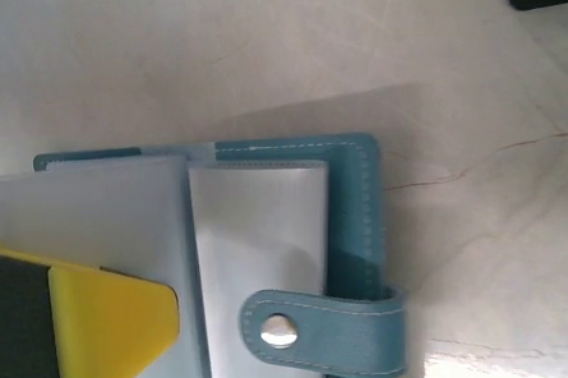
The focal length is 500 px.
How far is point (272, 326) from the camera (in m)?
0.136
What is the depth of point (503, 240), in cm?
13.9
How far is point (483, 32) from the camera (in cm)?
13.1
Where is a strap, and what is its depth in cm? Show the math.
Location: (349, 339)
Edge pixels: (243, 336), (404, 333)
Size in pixels = sqrt((404 - 243)^2 + (336 - 333)^2) = 161 px
Physical size ≈ 4.4 cm
Depth = focal length * physical size / size in pixels = 500 * 4.4 / 161 = 13.7 cm
